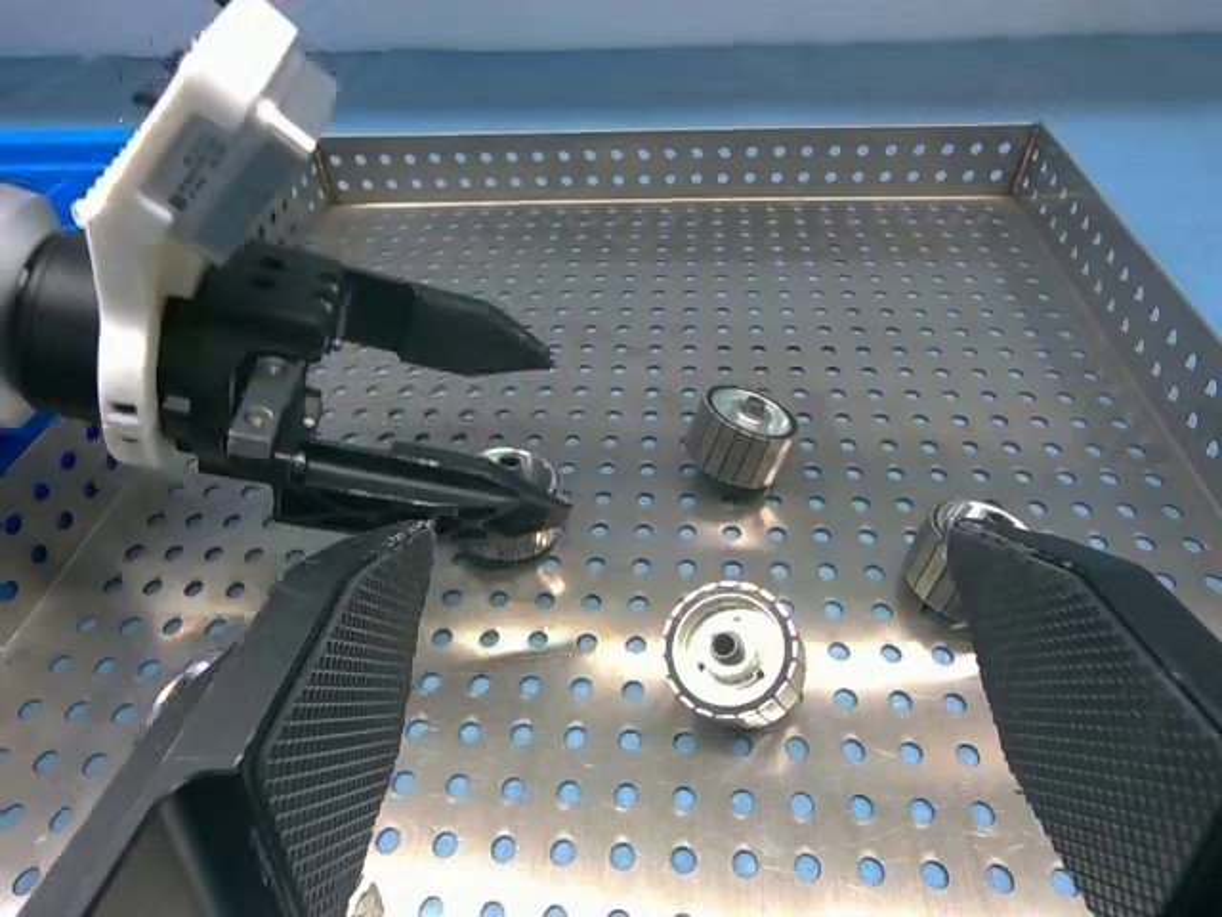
Operator: Looking at this photo, what's the depth of the ribbed silver roller at (x=927, y=574)? Tell me briefly.
Robot: About 229 mm from the camera.
Operator: Width of the small round silver metal roller at (x=736, y=654) please. Tell me briefly.
Robot: Something like 36 mm.
